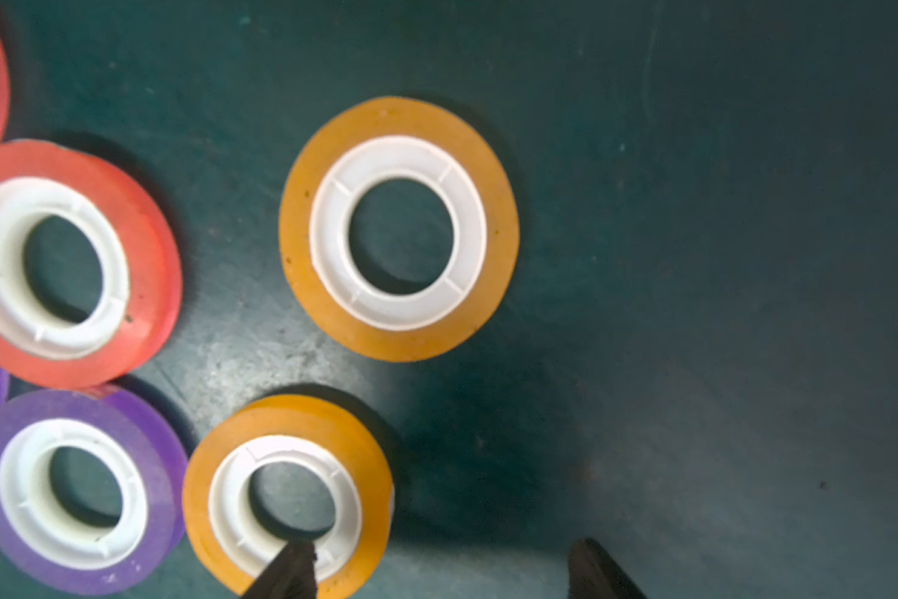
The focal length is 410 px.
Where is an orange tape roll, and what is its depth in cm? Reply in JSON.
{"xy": [396, 137], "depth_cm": 9.3}
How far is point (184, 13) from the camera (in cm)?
9.4
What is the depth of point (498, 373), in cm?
10.6
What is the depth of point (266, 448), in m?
0.103
